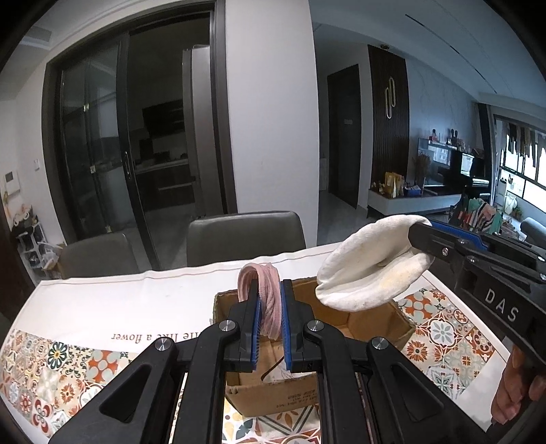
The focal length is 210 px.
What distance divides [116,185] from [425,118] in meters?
3.714

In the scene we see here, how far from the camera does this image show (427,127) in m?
2.142

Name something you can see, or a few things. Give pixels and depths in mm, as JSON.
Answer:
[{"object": "brown cardboard box", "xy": [375, 324], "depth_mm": 273}, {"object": "pink ribbed knit cloth", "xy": [264, 297], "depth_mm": 114}, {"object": "smooth patterned tablecloth", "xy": [102, 307], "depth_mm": 413}]

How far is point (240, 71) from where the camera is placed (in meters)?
0.997

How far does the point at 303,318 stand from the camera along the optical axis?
0.282 feet

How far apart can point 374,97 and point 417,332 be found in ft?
8.367

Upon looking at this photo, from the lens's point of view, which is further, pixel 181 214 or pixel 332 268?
pixel 181 214

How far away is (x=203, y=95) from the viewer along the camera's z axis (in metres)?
1.142

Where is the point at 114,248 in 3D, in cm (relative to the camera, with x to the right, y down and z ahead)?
(-52.5, 5.3, 56.3)

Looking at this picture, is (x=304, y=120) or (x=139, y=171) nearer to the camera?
(x=304, y=120)

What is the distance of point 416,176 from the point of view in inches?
89.49

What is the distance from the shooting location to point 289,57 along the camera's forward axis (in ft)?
3.270

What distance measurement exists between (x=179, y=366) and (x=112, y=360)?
17.01 inches

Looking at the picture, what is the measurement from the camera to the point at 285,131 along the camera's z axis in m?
1.231

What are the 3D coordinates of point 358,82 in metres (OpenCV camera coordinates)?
(1.148, -1.964, 2.059)

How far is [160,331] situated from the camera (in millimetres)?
376

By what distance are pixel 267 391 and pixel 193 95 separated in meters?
1.591

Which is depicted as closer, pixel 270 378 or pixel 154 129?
pixel 270 378
